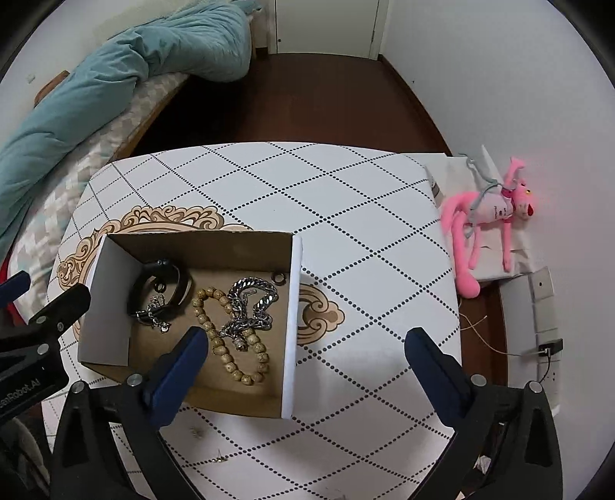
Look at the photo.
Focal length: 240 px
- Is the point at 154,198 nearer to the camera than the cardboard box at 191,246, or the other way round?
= cardboard box at 191,246
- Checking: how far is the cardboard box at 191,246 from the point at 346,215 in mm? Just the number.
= 158
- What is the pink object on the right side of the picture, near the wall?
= A pink stuffed toy
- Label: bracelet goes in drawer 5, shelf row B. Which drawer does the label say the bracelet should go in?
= The bracelet should go in drawer 5.
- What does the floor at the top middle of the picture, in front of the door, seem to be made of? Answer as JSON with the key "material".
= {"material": "wood"}
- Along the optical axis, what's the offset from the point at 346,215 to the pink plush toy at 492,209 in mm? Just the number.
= 240
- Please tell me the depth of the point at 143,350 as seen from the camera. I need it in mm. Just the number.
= 184
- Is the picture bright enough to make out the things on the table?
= Yes, it's well lit
